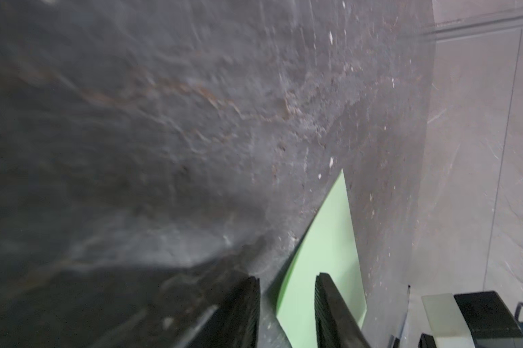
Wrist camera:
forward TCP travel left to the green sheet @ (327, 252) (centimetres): 5
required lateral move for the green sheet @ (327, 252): right
